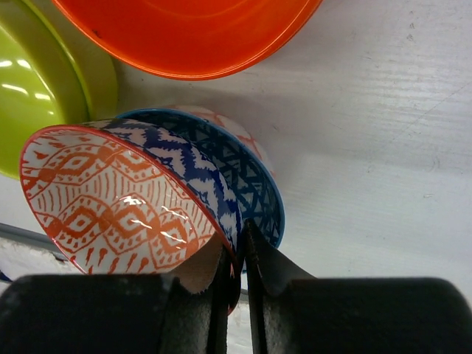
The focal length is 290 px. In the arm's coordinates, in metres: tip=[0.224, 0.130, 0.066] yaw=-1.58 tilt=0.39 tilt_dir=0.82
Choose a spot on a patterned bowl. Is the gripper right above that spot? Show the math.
Patterned bowl: pixel (127, 197)
Where the gripper would land: (266, 158)
Error right in the picture ≈ -0.070 m
Error up in the picture ≈ -0.006 m
Picture right, in the arm's axes = (cos(yaw), sin(yaw)) = (cos(-1.58), sin(-1.58)) = (-0.009, -1.000)
Picture up, in the arm's axes = (-sin(yaw), cos(yaw)) = (1.000, -0.009)
Move = error right · picture right + error up · picture up = -0.070 · (-0.009, -1.000) + (-0.006) · (1.000, -0.009) = (-0.005, 0.070) m
New position = tip + move = (0.224, 0.130) + (-0.005, 0.070) = (0.219, 0.200) m
Length of the move = √((-0.005)² + 0.070²) = 0.070 m
Lined up (within 0.02 m)? 0.070 ≥ 0.02, so no
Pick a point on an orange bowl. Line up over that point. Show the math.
Orange bowl: pixel (184, 40)
Where the gripper would land: (266, 158)
Error right in the picture ≈ -0.027 m
Error up in the picture ≈ 0.080 m
Picture right, in the arm's axes = (cos(yaw), sin(yaw)) = (cos(-1.58), sin(-1.58)) = (-0.009, -1.000)
Picture up, in the arm's axes = (-sin(yaw), cos(yaw)) = (1.000, -0.009)
Move = error right · picture right + error up · picture up = -0.027 · (-0.009, -1.000) + 0.080 · (1.000, -0.009) = (0.080, 0.026) m
New position = tip + move = (0.224, 0.130) + (0.080, 0.026) = (0.304, 0.156) m
Length of the move = √(0.080² + 0.026²) = 0.084 m
Lined up to begin with (within 0.02 m)? 0.084 ≥ 0.02, so no
